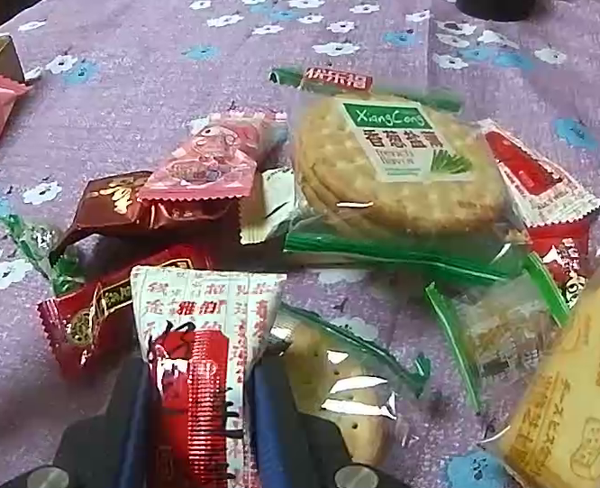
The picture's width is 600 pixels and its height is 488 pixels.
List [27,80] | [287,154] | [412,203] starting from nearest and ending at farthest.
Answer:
[412,203] → [287,154] → [27,80]

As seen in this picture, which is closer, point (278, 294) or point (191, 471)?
point (191, 471)

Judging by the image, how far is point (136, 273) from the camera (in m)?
0.13

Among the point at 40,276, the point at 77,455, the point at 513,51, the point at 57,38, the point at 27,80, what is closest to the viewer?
the point at 77,455

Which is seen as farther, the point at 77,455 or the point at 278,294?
the point at 278,294

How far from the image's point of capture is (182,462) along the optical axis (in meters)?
0.10

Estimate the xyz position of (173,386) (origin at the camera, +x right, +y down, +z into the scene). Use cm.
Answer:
(-2.6, 3.0, 11.1)

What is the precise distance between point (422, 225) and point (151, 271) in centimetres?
8.0

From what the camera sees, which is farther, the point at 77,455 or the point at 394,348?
the point at 394,348

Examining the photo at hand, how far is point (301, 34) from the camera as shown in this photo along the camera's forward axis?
339 mm

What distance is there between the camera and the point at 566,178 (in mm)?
212

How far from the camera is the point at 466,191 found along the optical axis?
17.5cm

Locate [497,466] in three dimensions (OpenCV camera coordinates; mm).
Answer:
(58, 62, 141)

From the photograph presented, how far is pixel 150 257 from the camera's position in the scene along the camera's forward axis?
19.6 cm

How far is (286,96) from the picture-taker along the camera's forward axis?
0.931 ft

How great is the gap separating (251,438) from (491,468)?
0.251 ft

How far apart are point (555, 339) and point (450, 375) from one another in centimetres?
3.4

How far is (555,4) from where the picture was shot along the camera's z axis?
0.34m

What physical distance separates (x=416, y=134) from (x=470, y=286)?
0.06 metres

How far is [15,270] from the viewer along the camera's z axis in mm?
214

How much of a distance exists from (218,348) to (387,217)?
70mm

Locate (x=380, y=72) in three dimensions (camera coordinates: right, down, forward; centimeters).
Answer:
(4.5, -9.0, 28.4)

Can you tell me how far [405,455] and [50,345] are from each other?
12.8 cm
